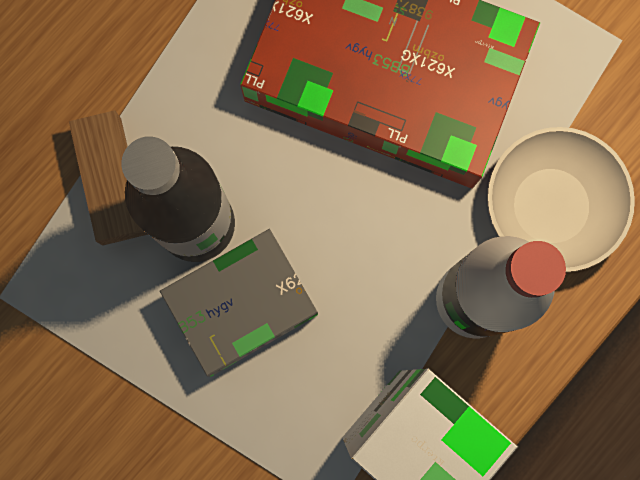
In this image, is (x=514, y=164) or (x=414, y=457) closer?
(x=414, y=457)

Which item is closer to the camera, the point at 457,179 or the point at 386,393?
the point at 386,393

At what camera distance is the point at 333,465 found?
31.04 inches

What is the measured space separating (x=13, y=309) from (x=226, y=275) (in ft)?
0.56

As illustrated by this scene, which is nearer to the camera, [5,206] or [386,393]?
[386,393]

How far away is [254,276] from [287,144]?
11.4cm

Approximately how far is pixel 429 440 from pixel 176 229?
8.10 inches

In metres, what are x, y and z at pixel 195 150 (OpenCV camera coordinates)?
(-0.097, -0.069, 0.819)

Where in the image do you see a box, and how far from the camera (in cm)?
[238, 303], 76.9 cm

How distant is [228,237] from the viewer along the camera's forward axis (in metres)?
0.79

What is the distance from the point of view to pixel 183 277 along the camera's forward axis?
771mm

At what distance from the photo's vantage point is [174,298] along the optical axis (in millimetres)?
769

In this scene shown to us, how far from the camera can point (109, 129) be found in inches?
31.28

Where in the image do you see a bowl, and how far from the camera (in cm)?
(563, 194), 81.1 cm

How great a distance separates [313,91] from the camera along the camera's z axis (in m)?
0.78

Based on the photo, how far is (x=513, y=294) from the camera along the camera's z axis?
1.979 ft

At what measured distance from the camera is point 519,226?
0.81 m

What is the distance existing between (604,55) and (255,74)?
27.7cm

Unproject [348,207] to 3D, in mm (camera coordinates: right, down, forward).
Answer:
(22, -25, 813)
